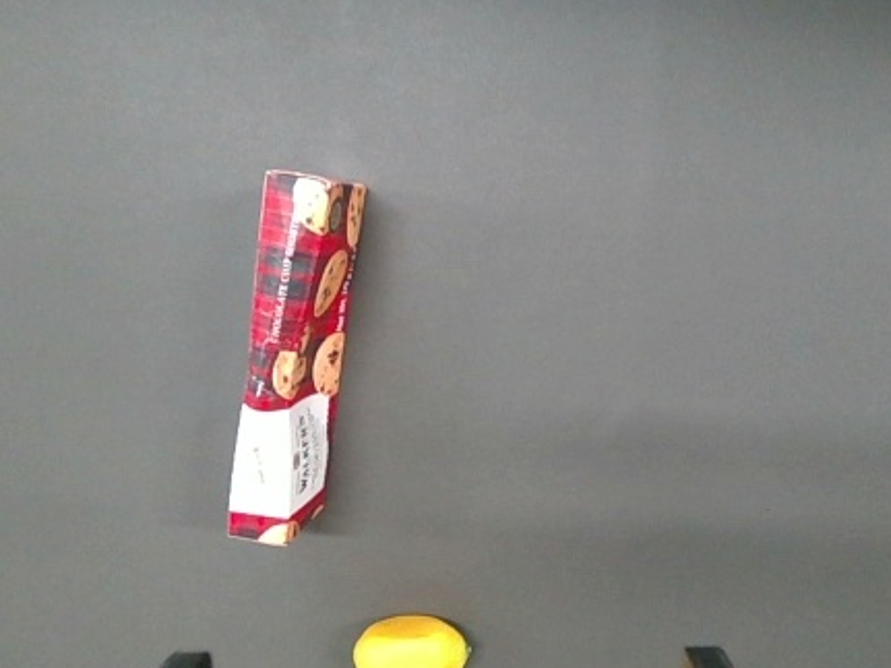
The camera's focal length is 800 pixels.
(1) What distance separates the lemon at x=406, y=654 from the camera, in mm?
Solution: 569
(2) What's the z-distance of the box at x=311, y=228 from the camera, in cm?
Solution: 46.4
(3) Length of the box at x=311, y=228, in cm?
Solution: 22.7
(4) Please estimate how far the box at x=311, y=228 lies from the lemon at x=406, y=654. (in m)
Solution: 0.302
